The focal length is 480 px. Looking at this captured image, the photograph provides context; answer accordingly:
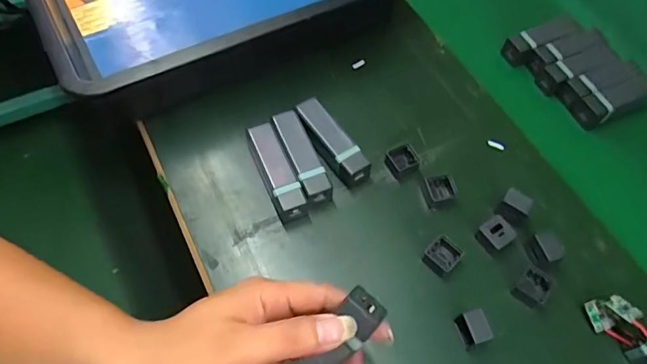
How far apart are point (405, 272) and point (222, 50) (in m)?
0.250

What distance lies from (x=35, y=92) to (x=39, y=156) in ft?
0.598

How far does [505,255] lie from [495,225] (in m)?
0.026

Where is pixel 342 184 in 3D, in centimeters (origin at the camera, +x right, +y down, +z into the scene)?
(1.7, 0.3, 43.9)

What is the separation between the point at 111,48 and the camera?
0.512 meters

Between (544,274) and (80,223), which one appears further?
(80,223)

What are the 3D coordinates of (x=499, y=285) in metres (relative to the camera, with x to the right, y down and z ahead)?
(0.145, 0.085, 0.393)

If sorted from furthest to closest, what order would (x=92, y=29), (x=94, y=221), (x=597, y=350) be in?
1. (x=94, y=221)
2. (x=92, y=29)
3. (x=597, y=350)

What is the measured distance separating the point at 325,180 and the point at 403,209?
3.05 inches

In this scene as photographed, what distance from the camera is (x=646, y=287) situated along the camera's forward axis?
391 millimetres

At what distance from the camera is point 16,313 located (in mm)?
307

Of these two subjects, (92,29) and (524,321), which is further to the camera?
(92,29)

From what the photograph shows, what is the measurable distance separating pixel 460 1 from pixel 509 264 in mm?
1679

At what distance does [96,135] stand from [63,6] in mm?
851

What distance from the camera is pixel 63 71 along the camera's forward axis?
0.394 meters

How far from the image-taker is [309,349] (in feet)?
0.871

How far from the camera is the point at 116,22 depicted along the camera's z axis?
0.529 meters

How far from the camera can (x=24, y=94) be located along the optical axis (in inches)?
49.93

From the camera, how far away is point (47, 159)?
134.3cm

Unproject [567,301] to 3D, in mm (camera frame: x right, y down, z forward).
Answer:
(198, 97, 389)

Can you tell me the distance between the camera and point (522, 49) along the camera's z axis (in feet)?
1.705

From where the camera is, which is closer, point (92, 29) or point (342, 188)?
point (342, 188)

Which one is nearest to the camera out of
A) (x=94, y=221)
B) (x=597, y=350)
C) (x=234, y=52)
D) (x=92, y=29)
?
(x=597, y=350)
